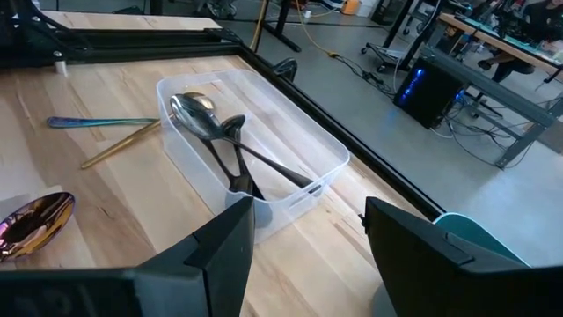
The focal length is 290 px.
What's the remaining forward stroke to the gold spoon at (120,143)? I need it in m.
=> 0.218 m
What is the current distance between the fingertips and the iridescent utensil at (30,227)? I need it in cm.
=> 23.7 cm
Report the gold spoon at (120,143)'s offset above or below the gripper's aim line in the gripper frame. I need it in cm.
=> 4.4 cm down
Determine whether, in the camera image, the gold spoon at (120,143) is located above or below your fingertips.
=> above
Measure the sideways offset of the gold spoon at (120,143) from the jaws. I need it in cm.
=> 20.5 cm left
